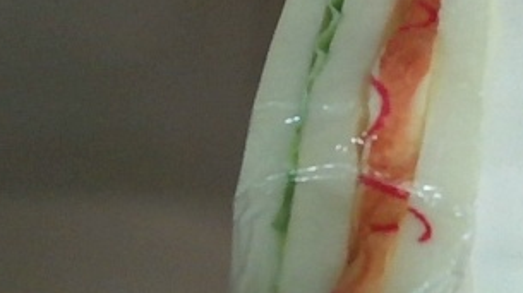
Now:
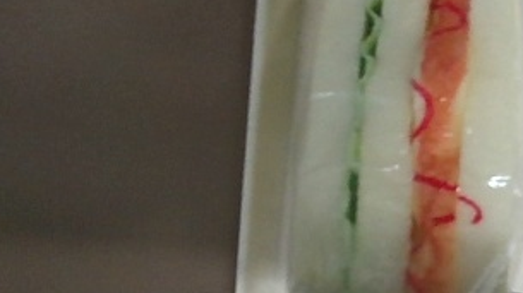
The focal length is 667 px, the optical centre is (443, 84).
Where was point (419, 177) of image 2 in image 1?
moved
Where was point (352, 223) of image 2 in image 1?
moved
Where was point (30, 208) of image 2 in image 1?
[114, 149]
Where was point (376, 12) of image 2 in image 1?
moved
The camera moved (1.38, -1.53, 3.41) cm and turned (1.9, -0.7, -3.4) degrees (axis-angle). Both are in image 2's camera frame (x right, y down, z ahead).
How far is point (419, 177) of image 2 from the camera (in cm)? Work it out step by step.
Same point in image 1: it moved, so can't triangulate
Depth by eye ~ 13.3 cm
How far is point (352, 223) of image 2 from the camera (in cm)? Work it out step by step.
Same point in image 1: it moved, so can't triangulate
Depth by eye ~ 13.2 cm
